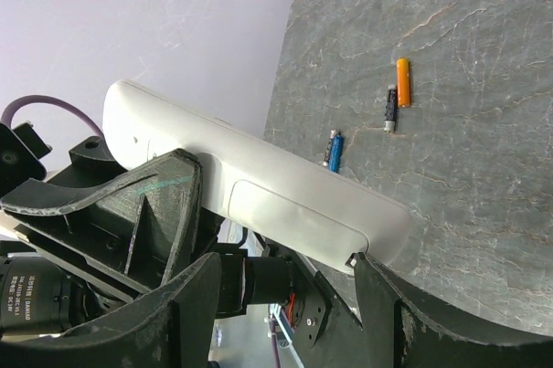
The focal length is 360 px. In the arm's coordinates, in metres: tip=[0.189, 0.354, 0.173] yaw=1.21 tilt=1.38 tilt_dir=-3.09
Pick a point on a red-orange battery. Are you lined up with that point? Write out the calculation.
Red-orange battery: at (403, 66)
Going straight down, the gripper lands at: (521, 270)
Error right in the picture ≈ -0.065 m
Error up in the picture ≈ 0.184 m
Picture right, in the arm's axes = (cos(yaw), sin(yaw)) = (cos(1.21), sin(1.21)) = (0.353, 0.936)
Picture up, in the arm's axes = (-sin(yaw), cos(yaw)) = (-0.936, 0.353)
Move = error right × picture right + error up × picture up = -0.065 × (0.353, 0.936) + 0.184 × (-0.936, 0.353) = (-0.195, 0.004) m
New position = tip + move = (0.189, 0.354) + (-0.195, 0.004) = (-0.006, 0.358) m
Distance to move = √((-0.195)² + 0.004²) = 0.195 m
Lined up (within 0.02 m)? 0.195 ≥ 0.02, so no
